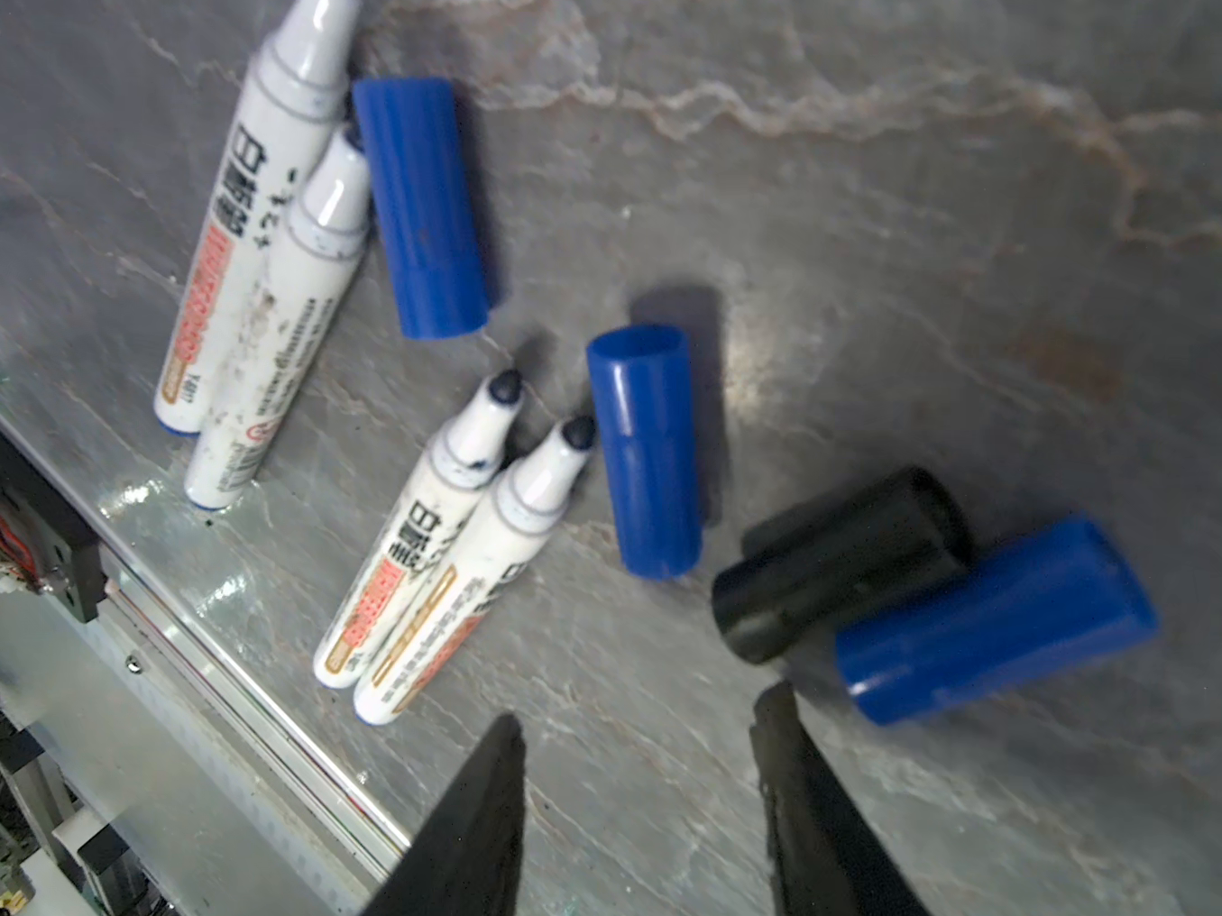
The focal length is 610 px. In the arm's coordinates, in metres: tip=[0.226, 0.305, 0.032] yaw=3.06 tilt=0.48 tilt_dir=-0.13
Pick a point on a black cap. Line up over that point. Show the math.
Black cap: at (840, 560)
Spot straight below the gripper: (690, 649)
Offset right in the picture ≈ 0.023 m
Offset up in the picture ≈ 0.037 m
Picture right, in the arm's axes = (cos(yaw), sin(yaw)) = (cos(3.06), sin(3.06)) = (-0.997, 0.082)
Picture up, in the arm's axes = (-sin(yaw), cos(yaw)) = (-0.082, -0.997)
Move = offset right × picture right + offset up × picture up = 0.023 × (-0.997, 0.082) + 0.037 × (-0.082, -0.997) = (-0.026, -0.035) m
Goal = tip + move = (0.226, 0.305) + (-0.026, -0.035) = (0.200, 0.270) m
Distance to move = √((-0.026)² + (-0.035)²) = 0.044 m
Already lined up (within 0.02 m)? 0.044 ≥ 0.02, so no
